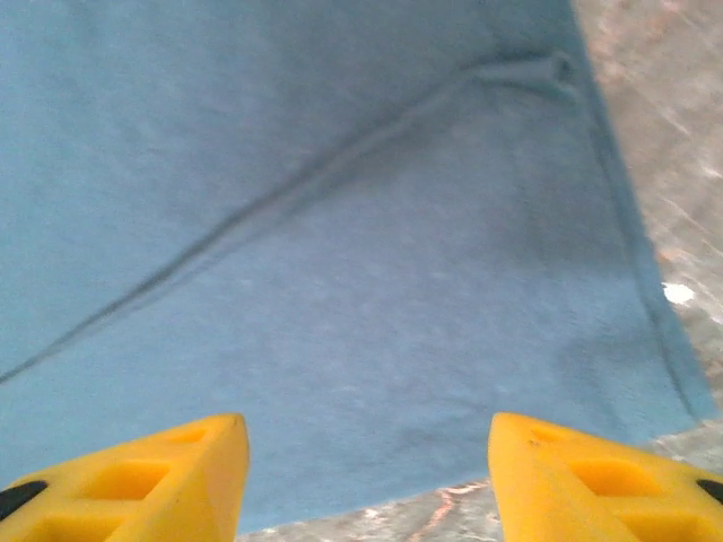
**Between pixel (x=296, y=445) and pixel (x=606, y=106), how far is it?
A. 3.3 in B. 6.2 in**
B.

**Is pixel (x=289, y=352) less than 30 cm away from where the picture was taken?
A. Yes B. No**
A.

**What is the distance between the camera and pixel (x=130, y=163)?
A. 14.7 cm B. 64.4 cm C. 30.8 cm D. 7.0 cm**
A.

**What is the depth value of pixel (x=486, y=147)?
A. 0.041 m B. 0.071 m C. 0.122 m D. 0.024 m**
C.

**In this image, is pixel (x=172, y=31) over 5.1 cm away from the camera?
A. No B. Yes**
B.

